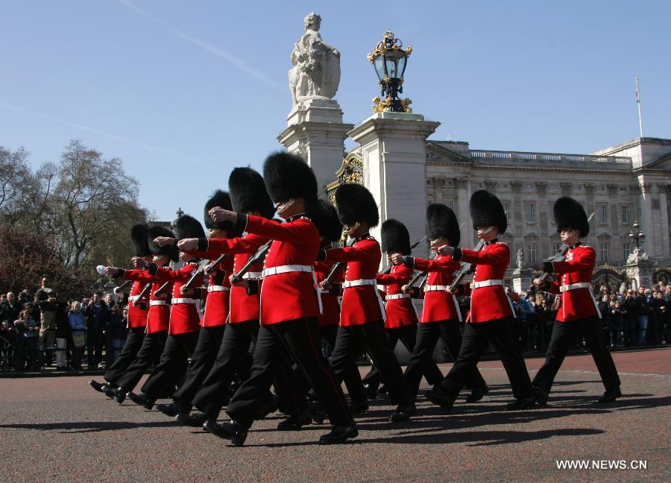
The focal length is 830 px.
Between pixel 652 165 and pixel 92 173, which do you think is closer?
pixel 92 173

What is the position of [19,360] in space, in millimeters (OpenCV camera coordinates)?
(-5239, 1969, 13812)

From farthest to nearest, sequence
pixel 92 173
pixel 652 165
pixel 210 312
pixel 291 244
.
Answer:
1. pixel 652 165
2. pixel 92 173
3. pixel 210 312
4. pixel 291 244

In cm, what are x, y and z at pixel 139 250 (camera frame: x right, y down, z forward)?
(-229, 11, 978)

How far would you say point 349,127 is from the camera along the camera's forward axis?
13656mm

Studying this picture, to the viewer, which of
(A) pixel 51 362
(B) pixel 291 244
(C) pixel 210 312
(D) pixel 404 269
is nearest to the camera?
(B) pixel 291 244

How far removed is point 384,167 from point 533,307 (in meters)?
6.44

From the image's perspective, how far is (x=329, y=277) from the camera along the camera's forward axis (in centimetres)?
731

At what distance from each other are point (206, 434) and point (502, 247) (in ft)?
9.03

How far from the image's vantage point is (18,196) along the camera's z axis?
4050 cm

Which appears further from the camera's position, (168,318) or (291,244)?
(168,318)

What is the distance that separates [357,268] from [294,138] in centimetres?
734

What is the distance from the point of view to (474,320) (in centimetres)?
671

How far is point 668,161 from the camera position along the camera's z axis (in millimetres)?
59219

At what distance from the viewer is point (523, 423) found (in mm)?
5672

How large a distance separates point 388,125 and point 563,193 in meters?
46.4

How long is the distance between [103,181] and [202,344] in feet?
118

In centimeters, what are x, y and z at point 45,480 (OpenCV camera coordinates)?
(-147, 121, 424)

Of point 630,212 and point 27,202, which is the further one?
point 630,212

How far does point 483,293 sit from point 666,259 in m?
58.0

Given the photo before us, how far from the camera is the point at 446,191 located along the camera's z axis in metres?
52.2

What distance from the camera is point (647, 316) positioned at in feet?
59.8

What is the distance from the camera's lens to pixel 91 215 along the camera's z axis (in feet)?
132
